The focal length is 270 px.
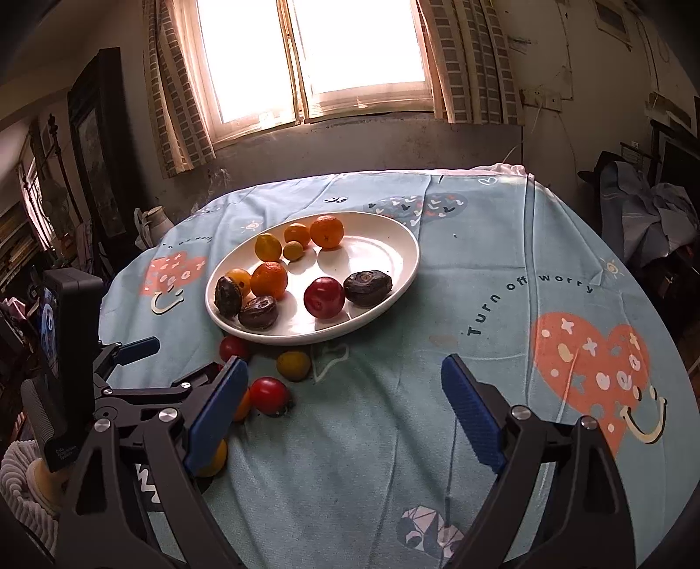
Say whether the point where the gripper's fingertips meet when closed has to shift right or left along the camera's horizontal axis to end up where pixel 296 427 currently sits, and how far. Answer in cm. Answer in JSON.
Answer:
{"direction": "left", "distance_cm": 3.9}

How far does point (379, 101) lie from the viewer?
870 millimetres

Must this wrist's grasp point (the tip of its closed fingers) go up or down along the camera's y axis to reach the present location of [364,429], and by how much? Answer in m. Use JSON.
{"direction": "down", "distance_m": 0.065}

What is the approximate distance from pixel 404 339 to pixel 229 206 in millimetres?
562

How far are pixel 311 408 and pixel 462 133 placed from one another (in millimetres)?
1096

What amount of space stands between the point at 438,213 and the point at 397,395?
0.284m

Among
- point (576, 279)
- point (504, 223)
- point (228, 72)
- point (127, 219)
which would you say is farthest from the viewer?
point (127, 219)

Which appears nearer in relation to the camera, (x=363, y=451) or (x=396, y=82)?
(x=363, y=451)

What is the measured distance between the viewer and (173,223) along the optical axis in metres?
1.345

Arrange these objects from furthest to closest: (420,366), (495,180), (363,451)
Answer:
(495,180), (420,366), (363,451)

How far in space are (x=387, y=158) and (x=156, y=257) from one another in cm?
92.6

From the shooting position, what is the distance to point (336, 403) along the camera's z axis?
192mm

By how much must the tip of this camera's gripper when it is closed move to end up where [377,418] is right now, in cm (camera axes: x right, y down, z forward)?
(2.1, 5.8, 4.6)

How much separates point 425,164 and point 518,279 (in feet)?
3.015

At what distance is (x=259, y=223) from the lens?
47.6 cm

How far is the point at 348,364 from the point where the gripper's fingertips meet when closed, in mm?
94

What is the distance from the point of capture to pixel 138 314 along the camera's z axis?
0.314 metres

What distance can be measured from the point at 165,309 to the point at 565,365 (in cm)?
47.1

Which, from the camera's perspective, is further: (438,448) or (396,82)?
(396,82)

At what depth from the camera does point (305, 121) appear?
36.91 inches

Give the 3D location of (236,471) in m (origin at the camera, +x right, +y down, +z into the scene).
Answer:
(-0.081, 0.137, 0.151)

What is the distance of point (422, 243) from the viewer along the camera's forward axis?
1.098ft

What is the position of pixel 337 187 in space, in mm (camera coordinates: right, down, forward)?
(-22, -225, 586)

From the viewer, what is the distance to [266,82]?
2.916 feet

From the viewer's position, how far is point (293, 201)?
22.29 inches

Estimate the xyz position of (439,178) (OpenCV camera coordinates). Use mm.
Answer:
(199, -231, 526)
